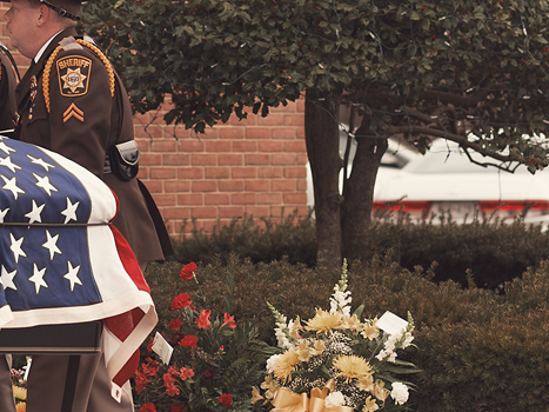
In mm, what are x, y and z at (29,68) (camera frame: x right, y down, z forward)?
(-938, -526, 11746)

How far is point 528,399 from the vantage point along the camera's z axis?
13221 mm

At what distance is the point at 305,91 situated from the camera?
17.9 meters

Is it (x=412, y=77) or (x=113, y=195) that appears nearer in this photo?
(x=113, y=195)

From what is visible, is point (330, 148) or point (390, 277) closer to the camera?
point (390, 277)

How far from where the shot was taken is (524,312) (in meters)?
14.7

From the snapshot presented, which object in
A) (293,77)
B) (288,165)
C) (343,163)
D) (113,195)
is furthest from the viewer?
(288,165)

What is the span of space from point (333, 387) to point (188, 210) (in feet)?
30.5

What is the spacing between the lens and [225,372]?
13989mm

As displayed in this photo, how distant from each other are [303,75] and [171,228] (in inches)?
263

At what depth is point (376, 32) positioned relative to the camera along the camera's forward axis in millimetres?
16450

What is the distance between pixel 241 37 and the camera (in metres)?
16.1

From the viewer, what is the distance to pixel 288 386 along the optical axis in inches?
538

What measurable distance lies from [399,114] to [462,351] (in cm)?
535

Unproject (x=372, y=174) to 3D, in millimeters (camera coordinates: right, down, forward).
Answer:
(639, -204, 20121)

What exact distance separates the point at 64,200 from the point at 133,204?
1.29m

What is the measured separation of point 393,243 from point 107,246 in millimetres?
11511

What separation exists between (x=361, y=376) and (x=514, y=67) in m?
3.84

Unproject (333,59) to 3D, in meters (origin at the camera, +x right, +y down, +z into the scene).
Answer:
(0.31, -0.77, 16.17)

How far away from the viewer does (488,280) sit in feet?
73.5

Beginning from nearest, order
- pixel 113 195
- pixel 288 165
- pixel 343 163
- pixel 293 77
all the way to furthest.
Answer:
pixel 113 195, pixel 293 77, pixel 343 163, pixel 288 165

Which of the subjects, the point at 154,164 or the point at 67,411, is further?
the point at 154,164

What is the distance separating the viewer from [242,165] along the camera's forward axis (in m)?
23.2
